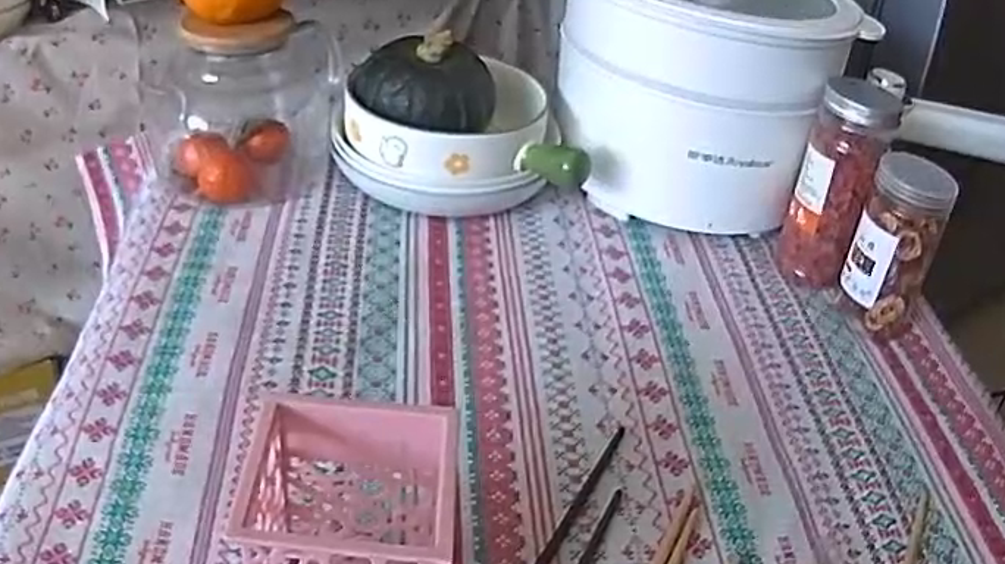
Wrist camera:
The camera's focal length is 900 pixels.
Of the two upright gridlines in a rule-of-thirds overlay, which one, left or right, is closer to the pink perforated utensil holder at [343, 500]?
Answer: left
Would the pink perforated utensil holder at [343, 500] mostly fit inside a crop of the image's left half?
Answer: yes
